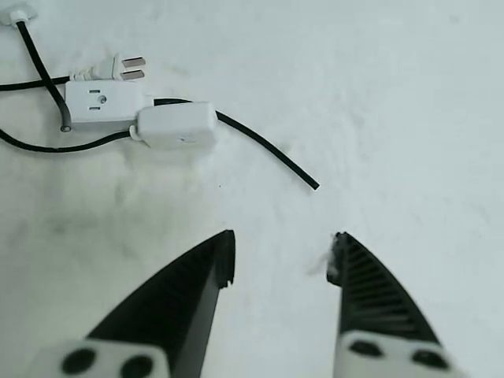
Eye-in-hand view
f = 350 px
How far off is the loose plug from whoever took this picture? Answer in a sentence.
Its depth is about 233 mm.
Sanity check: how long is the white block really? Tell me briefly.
58 mm end to end.
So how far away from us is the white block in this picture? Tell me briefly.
Looks like 219 mm.
